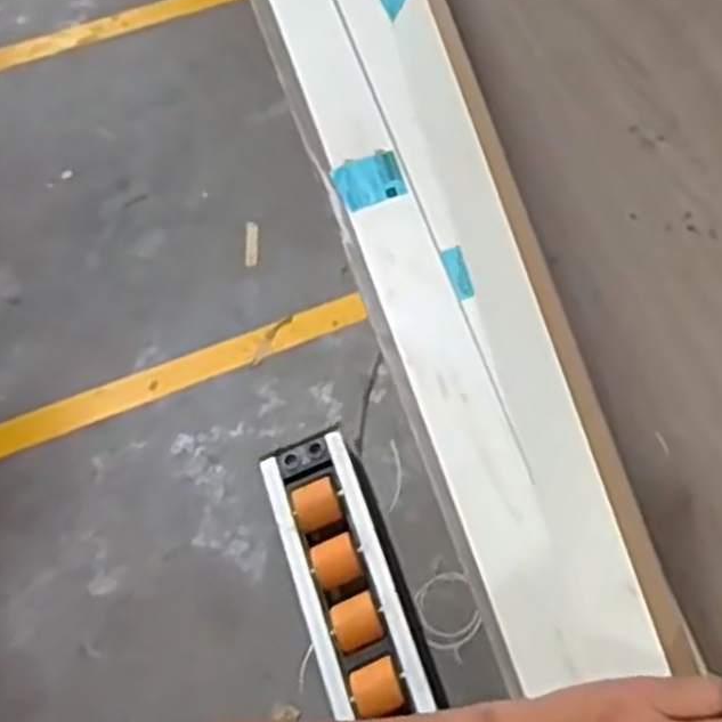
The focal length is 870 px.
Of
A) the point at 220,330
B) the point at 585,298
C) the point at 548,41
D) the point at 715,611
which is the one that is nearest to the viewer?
the point at 715,611

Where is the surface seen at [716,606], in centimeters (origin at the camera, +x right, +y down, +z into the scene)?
(20.9, 14.4, 50.2)

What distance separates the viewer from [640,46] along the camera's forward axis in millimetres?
653

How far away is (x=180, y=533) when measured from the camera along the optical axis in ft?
5.052

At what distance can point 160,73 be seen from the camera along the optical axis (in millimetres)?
1857

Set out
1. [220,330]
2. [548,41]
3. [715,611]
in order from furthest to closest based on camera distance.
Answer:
[220,330], [548,41], [715,611]

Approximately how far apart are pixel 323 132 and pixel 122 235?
1.226 meters

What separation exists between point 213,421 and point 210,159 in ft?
1.755

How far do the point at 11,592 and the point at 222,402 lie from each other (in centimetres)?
43.9

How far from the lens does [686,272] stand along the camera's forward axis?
1.900 feet

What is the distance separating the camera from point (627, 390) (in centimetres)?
55.2

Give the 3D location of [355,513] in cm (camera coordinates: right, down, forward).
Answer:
(0.1, 9.3, 57.5)

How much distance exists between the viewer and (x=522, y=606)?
0.504 meters

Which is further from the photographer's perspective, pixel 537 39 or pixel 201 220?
pixel 201 220

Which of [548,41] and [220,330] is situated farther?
[220,330]

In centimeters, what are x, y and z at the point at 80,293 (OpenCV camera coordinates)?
(-50.6, -13.7, 177.1)

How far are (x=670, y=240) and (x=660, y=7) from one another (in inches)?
8.90

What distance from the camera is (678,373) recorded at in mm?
552

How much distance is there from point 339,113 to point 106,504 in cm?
109.0

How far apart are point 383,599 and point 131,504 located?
1090 millimetres

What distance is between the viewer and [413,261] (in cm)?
60.5

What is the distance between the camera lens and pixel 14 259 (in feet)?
5.872

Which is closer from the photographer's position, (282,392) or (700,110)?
(700,110)
